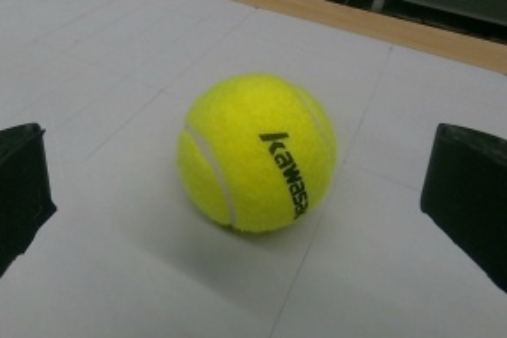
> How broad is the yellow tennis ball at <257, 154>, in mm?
Roughly 60 mm.
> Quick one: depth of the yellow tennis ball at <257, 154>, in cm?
Roughly 13.6 cm from the viewpoint.
